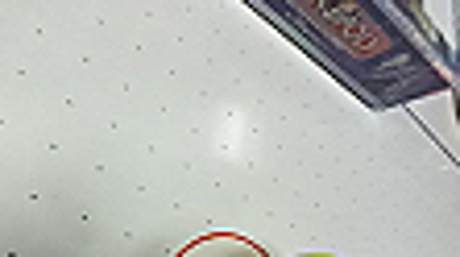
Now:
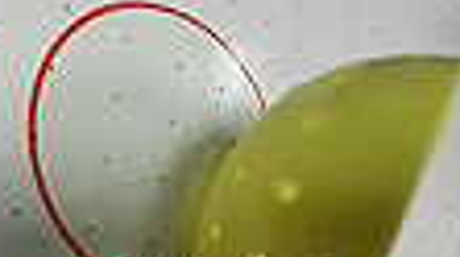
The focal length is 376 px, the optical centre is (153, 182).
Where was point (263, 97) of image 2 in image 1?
out of view
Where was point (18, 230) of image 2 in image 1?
out of view
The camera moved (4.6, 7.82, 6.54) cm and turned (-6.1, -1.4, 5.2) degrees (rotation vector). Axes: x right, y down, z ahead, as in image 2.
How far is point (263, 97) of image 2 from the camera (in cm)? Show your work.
In image 1: out of view, so can't triangulate
Depth ≈ 19.0 cm
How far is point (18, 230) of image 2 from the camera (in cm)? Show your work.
In image 1: out of view, so can't triangulate
Depth ≈ 11.7 cm
